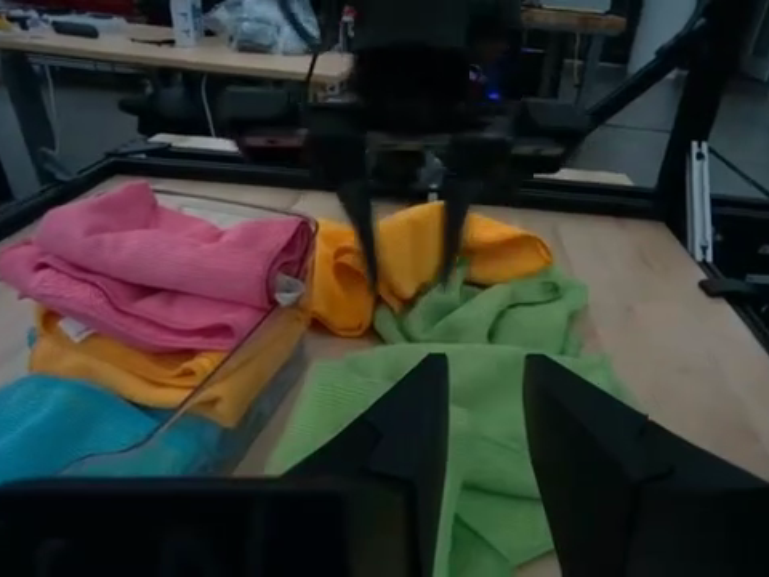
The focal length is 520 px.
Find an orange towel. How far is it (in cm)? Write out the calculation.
Pixel: (152, 377)
Edge pixels: (29, 367), (279, 367)
Size in the image = 279 − 29 = 250 px
True size ≈ 14.5 cm
Distance from the camera = focal length × true size ÷ size in the image = 520 × 14.5 ÷ 250 = 30.2 cm
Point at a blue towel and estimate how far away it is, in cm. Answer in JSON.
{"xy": [50, 422], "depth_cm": 25.8}
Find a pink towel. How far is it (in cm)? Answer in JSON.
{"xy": [161, 281], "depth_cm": 29.4}
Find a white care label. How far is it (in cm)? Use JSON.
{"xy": [79, 330], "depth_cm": 29.8}
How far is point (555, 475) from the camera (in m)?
0.086
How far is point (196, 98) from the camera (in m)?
2.180
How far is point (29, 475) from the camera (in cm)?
23.9
